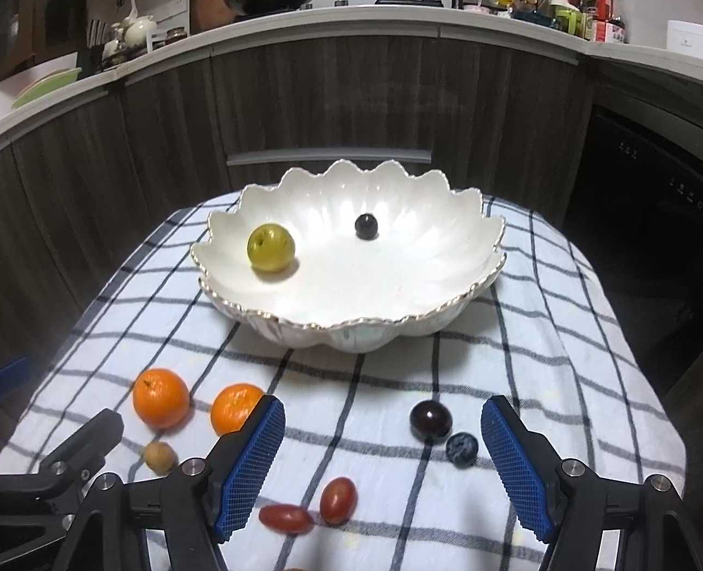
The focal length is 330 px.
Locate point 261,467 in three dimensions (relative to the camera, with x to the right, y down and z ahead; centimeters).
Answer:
(-2.8, 5.4, 8.8)

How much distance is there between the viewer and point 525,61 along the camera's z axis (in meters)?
0.60

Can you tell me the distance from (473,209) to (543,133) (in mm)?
622

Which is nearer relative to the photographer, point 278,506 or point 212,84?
point 278,506

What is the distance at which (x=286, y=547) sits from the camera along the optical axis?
0.15 meters

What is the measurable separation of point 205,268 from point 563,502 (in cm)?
28.4

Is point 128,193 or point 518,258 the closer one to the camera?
point 518,258

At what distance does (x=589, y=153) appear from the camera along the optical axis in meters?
0.64

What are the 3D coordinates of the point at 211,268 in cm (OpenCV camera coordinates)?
(-12.6, -1.7, 28.3)

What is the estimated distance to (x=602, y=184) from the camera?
59.0 centimetres

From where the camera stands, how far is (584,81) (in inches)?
22.69

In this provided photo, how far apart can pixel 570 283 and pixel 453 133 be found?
605mm

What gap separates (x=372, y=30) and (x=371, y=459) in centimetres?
84.2

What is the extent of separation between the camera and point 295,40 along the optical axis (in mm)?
664

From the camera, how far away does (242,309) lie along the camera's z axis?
0.716ft

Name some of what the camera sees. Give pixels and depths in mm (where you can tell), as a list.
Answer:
- white scalloped bowl [357,333]: 199 mm
- dark plum [431,420]: 190 mm
- blueberry [461,448]: 178 mm
- dishwasher [665,195]
- green apple [270,248]: 312 mm
- dark grape [365,226]: 369 mm

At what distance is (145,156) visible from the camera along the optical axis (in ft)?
2.99

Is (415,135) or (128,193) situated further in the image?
(128,193)
